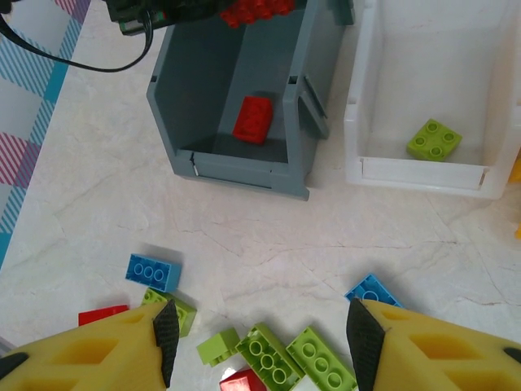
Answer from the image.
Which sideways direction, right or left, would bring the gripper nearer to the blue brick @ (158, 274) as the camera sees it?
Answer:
left
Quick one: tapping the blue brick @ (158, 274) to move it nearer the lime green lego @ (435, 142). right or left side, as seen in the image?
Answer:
left
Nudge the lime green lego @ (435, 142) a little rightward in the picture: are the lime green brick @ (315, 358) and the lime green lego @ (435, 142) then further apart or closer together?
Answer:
further apart
